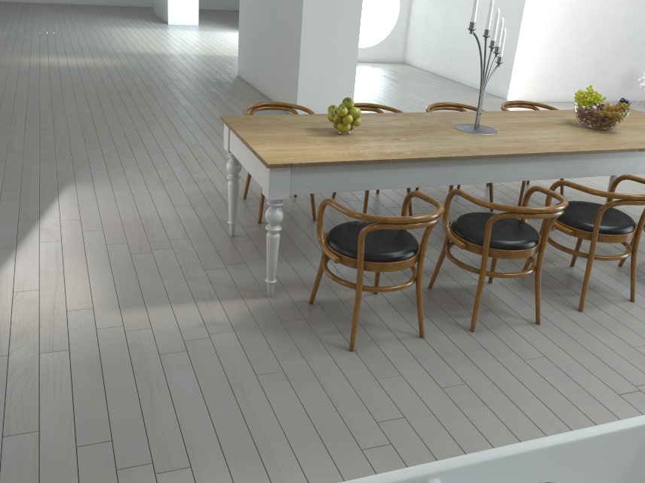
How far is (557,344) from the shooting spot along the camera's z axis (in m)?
3.50

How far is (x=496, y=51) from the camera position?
4.29m

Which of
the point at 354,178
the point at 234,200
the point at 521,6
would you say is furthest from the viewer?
the point at 521,6

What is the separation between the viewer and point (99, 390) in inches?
112

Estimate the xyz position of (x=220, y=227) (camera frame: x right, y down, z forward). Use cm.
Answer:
(-70, -10, 457)

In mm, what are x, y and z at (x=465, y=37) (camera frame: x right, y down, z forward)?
(2239, -3196, 10451)

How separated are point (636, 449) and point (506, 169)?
2.82m

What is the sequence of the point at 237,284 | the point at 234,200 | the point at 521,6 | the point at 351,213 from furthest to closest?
the point at 521,6 > the point at 234,200 > the point at 237,284 > the point at 351,213

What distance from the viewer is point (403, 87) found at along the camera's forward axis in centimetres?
994

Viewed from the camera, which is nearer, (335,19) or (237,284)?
(237,284)

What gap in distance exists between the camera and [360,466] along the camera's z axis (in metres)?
2.56

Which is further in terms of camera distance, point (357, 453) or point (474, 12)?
point (474, 12)

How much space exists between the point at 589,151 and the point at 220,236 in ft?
7.78

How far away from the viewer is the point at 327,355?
3.23 metres

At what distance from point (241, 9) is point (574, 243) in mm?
6436

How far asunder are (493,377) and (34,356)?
213 cm

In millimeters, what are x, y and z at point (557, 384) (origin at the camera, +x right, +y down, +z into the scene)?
(1099, 669, 3164)

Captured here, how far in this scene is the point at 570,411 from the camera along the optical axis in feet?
9.78

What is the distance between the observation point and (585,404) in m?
3.04

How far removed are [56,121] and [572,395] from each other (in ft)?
18.6

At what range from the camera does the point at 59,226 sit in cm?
438

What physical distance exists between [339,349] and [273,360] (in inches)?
13.6

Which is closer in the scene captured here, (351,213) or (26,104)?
(351,213)
